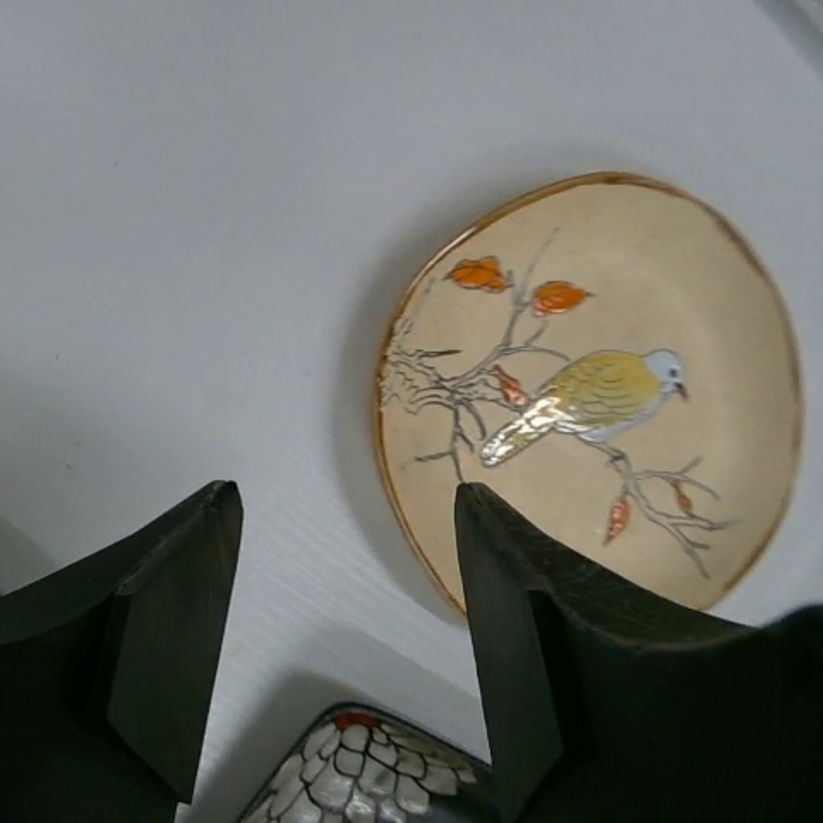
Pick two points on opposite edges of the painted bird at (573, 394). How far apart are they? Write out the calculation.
True size ≈ 3.6 cm
Edge pixels: (561, 369), (597, 441)
Size in pixels = √((597 − 561)² + (441 − 369)²) = 80 px
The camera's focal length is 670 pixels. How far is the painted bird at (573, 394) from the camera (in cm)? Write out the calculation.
Distance = focal length × true size ÷ size in pixels = 670 × 3.6 ÷ 80 = 30.1 cm
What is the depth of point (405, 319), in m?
0.263
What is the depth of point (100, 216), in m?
0.235
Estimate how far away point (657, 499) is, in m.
0.300
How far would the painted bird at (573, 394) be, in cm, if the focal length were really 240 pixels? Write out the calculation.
Distance = focal length × true size ÷ size in pixels = 240 × 3.6 ÷ 80 = 10.8 cm
